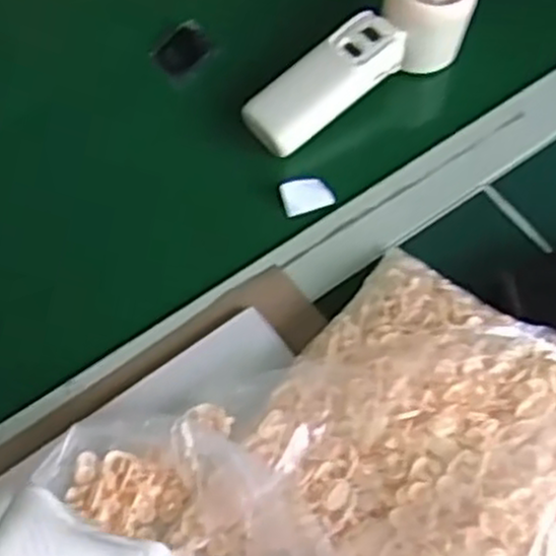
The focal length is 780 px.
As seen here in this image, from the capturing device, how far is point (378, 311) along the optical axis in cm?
41.2

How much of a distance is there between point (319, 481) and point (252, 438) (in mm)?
39

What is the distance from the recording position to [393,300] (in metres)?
0.416

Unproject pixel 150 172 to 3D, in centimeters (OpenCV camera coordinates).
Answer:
(-9.1, -7.5, 56.0)

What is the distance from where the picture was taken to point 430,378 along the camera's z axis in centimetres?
39.0

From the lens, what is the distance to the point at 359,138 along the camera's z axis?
21.08 inches

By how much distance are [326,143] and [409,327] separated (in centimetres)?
17.6

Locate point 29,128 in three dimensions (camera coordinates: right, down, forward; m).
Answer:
(-0.166, -0.100, 0.524)

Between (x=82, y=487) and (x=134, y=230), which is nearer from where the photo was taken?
(x=82, y=487)

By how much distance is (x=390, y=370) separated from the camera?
0.393 m

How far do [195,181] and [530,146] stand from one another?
22.3 cm

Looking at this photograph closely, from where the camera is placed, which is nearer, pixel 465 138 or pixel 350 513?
pixel 350 513

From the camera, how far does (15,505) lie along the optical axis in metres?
0.242

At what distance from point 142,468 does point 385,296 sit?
155mm

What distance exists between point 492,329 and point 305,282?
0.111m

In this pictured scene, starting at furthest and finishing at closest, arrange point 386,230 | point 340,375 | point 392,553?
1. point 386,230
2. point 340,375
3. point 392,553

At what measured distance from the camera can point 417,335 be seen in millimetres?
400

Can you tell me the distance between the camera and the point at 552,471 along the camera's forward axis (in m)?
0.362

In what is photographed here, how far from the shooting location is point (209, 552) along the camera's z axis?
374mm

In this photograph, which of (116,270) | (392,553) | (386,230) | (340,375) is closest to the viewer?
(392,553)

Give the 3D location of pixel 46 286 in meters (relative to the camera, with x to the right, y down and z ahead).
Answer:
(-0.160, 0.006, 0.535)

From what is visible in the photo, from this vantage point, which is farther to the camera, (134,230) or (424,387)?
(134,230)

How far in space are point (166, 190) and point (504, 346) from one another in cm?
27.0
